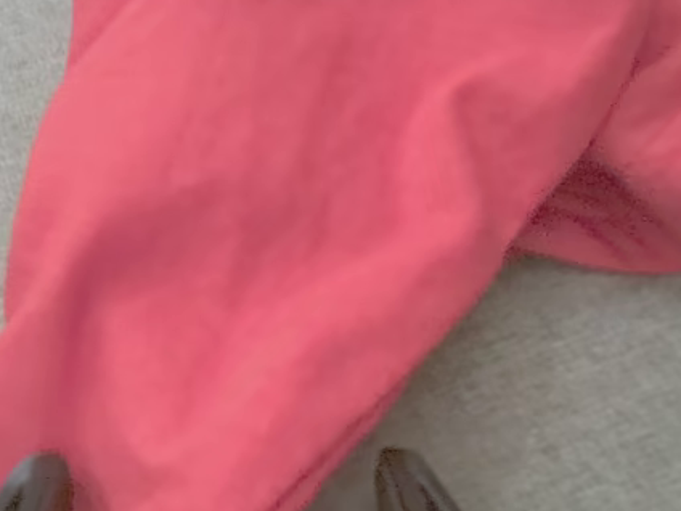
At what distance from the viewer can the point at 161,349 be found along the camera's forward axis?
0.106 metres

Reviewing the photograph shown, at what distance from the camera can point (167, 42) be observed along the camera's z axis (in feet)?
0.423

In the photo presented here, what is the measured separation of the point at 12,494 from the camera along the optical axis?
8.7 cm

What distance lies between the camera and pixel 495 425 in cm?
11.8

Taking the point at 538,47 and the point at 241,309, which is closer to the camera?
the point at 241,309

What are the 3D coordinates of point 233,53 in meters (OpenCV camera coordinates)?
(-0.017, -0.031, 0.130)

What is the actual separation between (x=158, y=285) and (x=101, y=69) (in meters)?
0.040

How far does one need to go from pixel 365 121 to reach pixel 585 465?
0.062 meters

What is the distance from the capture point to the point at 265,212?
0.389 feet

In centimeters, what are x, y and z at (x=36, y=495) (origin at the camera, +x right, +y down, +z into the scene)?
(-3.6, 2.8, 8.7)

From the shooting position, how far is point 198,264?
11.3 centimetres

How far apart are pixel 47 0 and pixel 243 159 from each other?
150mm

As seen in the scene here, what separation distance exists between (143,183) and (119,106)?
16 mm

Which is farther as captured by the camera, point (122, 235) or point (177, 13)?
point (177, 13)

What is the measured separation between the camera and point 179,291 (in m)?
0.110

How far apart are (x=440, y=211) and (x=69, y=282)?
0.054m

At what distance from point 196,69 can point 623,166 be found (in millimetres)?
67

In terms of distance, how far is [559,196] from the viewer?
0.140 meters

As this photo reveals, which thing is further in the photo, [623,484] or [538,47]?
[538,47]

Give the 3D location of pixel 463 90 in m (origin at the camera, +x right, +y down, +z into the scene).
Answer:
(0.018, -0.024, 0.131)

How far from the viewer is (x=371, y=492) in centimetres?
11.0
